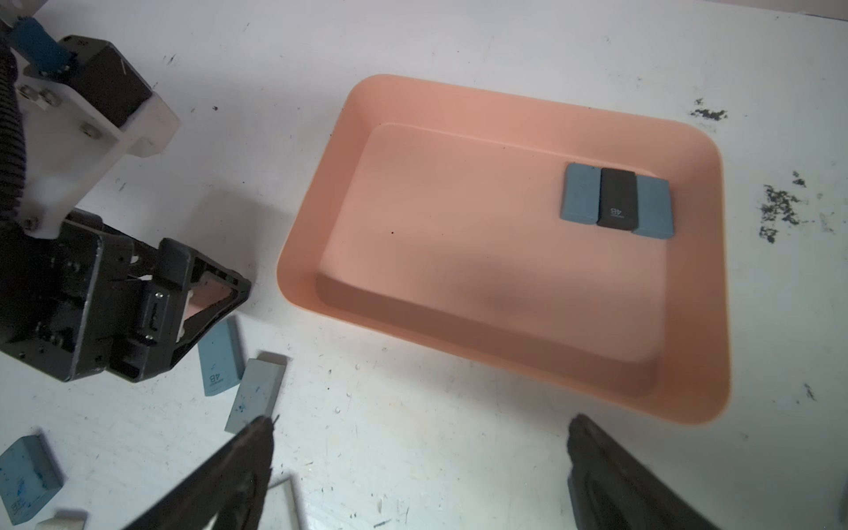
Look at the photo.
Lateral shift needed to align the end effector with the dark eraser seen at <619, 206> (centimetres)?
Right by 14.7 cm.

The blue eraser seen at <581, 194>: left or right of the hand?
Right.

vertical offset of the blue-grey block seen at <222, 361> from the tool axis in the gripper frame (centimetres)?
Down by 6.4 cm.

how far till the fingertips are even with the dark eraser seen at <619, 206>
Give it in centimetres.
Approx. 15.6 cm.

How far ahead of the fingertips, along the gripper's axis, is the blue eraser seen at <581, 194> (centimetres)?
Approx. 16.5 cm.

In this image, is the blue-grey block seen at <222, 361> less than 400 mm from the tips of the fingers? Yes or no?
Yes.

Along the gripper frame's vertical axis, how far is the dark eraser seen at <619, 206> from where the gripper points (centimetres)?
Up by 2.3 cm.

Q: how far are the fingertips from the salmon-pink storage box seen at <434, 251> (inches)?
Approx. 5.9 in.

